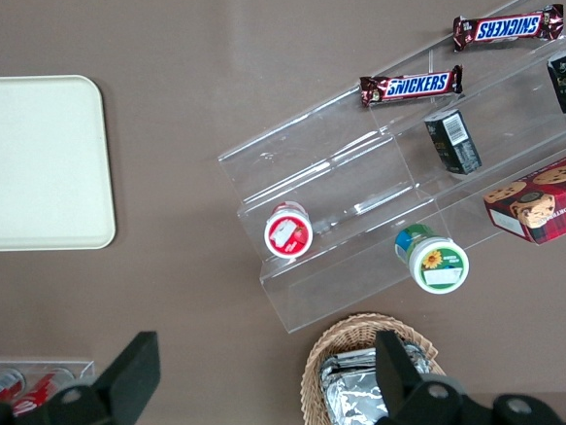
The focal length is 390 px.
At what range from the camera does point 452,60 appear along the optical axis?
51.7 cm

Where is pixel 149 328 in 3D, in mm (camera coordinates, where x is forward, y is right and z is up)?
(640, -217, -187)

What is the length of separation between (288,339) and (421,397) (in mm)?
537

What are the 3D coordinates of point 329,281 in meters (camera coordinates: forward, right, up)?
(0.505, 0.061, -0.090)

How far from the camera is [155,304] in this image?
2.009 feet

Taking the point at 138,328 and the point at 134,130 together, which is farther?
the point at 138,328

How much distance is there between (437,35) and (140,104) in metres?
0.422

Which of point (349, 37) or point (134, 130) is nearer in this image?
point (349, 37)

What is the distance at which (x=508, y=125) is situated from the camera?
20.76 inches

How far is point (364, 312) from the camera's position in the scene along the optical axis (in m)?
0.598

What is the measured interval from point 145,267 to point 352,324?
0.326 m

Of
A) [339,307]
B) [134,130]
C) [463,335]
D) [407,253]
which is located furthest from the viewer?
[463,335]

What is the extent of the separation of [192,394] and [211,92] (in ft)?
1.557

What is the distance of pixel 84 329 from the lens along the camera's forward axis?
24.76 inches

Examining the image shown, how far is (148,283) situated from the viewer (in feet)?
1.988

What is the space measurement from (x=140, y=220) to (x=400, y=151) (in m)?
0.396

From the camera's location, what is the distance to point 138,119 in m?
0.555

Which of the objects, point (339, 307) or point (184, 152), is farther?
point (184, 152)

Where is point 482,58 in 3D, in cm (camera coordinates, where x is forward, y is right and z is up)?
(51.4, 27.1, 20.9)

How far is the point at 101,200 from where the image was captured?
1.905ft

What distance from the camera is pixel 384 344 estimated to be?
128mm

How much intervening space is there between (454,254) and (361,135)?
0.250 metres

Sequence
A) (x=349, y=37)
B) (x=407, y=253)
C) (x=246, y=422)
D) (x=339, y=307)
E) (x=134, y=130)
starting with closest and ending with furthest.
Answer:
(x=407, y=253) → (x=339, y=307) → (x=349, y=37) → (x=134, y=130) → (x=246, y=422)
